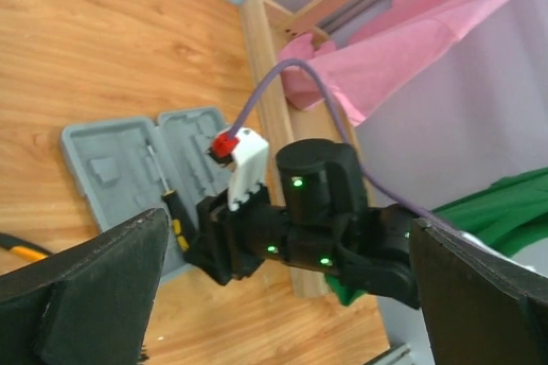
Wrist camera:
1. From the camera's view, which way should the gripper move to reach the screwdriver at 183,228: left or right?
Left
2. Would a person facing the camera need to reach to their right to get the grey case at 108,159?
Yes
